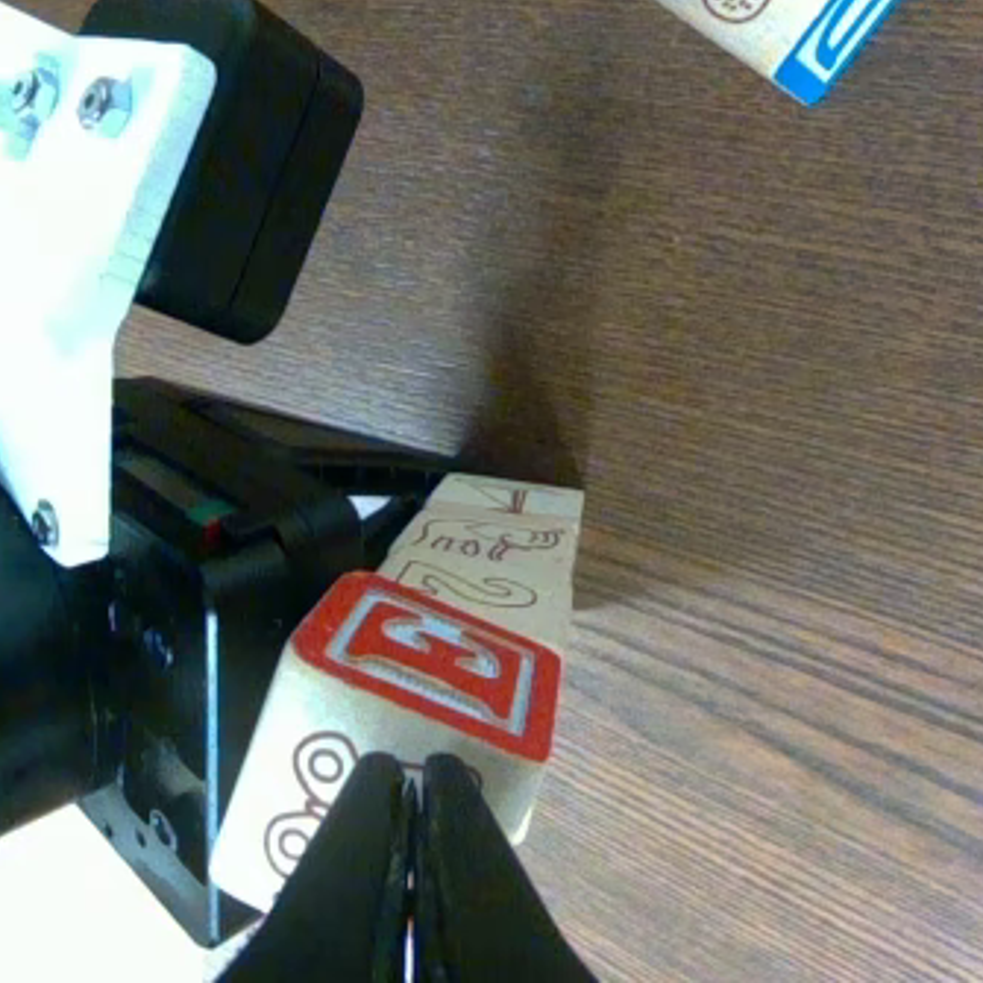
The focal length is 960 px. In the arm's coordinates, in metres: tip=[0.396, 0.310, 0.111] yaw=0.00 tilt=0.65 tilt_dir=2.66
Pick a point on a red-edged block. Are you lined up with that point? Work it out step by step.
Red-edged block: pixel (391, 641)
Spot straight below the gripper: (511, 723)
Gap right in the image: about -0.018 m
Gap up in the image: about 0.006 m
Image right, in the arm's axes = (cos(yaw), sin(yaw)) = (cos(0.00), sin(0.00)) = (1.000, 0.000)
Image up, in the arm's axes = (-sin(yaw), cos(yaw)) = (0.000, 1.000)
Move = gap right * image right + gap up * image up = -0.018 * (1.000, 0.000) + 0.006 * (0.000, 1.000) = (-0.018, 0.006) m
New position = tip + move = (0.396, 0.310) + (-0.018, 0.006) = (0.378, 0.316) m
Length of the move = sqrt((-0.018)^2 + 0.006^2) = 0.019 m
Lined up (within 0.02 m)? 0.019 < 0.02, so yes
